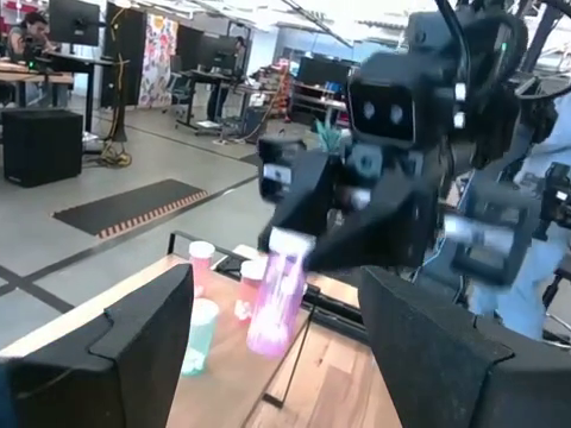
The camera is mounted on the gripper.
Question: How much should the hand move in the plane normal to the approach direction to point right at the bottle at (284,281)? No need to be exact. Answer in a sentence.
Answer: In the tool frame, pointing the fingers straight at the bottle at (284,281) calls for a shift of 0.01 meters right and 0.04 meters down.

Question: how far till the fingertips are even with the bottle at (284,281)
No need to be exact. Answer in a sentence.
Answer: For the fingertips to be even with the bottle at (284,281), the arm must advance 0.08 meters.

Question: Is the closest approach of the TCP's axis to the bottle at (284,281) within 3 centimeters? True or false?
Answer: false

